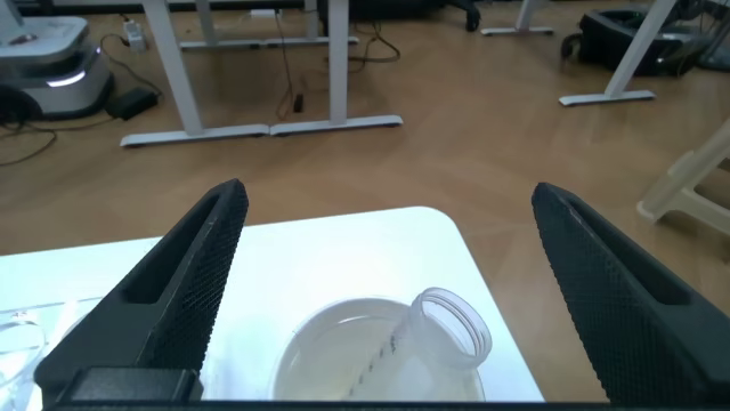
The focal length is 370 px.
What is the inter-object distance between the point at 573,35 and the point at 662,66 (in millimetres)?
551

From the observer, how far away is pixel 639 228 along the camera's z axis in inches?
51.69

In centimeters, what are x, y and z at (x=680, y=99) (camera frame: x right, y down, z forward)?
(174.5, -60.1, 200.7)

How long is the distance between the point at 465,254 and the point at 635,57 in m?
2.060

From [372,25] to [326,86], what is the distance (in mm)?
912

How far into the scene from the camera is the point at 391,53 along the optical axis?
7.383 ft

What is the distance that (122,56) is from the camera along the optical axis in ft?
6.780

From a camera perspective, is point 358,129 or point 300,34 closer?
point 358,129

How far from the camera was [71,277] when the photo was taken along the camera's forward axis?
0.264 metres

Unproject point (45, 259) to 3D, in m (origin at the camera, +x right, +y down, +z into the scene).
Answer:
(-0.237, 0.037, 0.274)

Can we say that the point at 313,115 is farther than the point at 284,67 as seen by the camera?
No

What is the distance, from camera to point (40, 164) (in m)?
1.405

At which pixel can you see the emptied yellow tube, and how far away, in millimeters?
(428,331), 141 millimeters

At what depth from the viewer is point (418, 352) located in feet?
0.469

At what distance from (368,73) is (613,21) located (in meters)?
1.473

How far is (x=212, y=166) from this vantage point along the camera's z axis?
56.75 inches

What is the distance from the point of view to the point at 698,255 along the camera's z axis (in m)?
1.239

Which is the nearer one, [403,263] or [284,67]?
[403,263]
